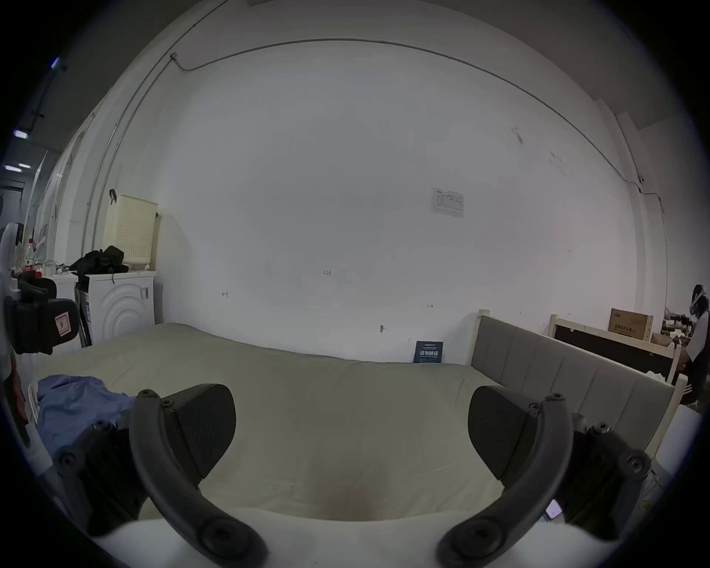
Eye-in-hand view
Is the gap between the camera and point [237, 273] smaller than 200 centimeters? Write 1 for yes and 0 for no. 1
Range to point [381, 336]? 117 centimeters.
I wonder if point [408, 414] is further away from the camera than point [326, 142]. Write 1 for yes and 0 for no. 0
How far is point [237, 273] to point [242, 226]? 28 centimeters.
